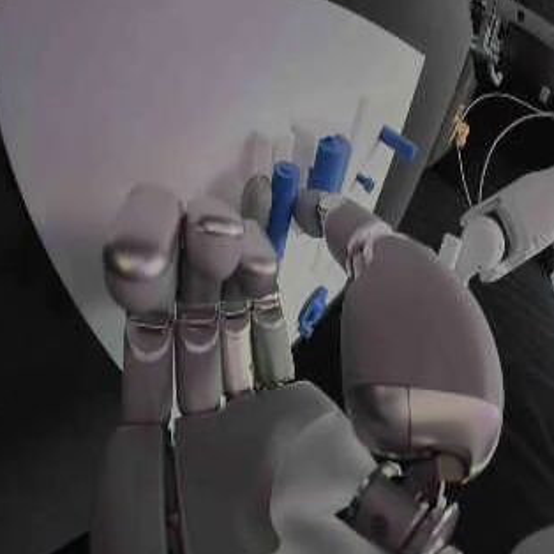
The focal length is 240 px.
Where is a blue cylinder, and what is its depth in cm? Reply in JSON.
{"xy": [334, 152], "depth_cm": 14.3}
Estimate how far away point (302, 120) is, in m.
0.150
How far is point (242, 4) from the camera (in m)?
0.083
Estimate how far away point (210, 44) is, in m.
0.084
